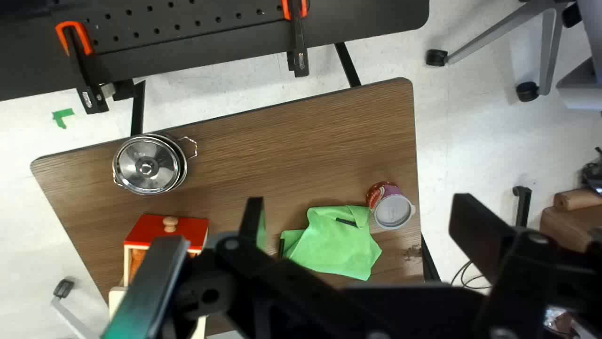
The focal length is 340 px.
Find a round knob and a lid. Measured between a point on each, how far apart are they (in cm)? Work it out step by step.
Round knob: pixel (170, 220), depth ≈ 54.6 cm
Lid: pixel (145, 160), depth ≈ 51.7 cm
Difference in the image plane ≈ 9.8 cm
Depth difference = 54.6 − 51.7 = 2.9 cm
Total distance = √(difference in the image plane² + depth difference²) = √(9.8² + 2.9²) = 10.2 cm
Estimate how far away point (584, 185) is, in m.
1.521
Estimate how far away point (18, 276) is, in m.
1.441
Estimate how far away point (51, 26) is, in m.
0.416
